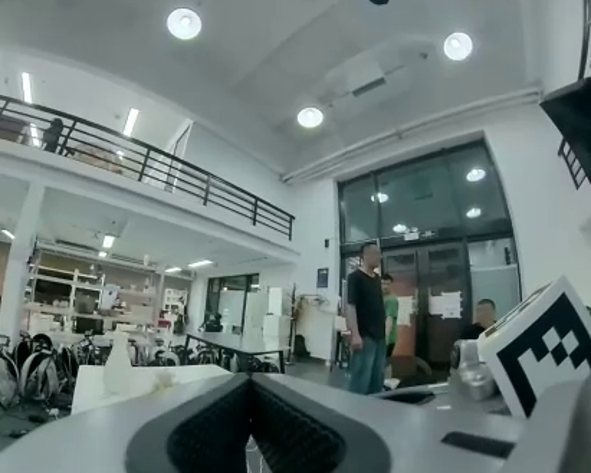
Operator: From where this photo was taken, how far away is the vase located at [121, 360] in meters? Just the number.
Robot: 0.49
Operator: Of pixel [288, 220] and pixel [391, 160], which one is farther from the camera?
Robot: pixel [288, 220]
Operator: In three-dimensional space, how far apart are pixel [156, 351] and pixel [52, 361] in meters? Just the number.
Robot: 1.43
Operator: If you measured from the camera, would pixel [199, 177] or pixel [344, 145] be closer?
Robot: pixel [199, 177]
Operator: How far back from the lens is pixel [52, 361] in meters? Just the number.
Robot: 0.93
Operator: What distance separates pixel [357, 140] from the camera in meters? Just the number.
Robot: 4.99
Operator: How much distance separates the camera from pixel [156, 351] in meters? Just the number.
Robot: 2.25
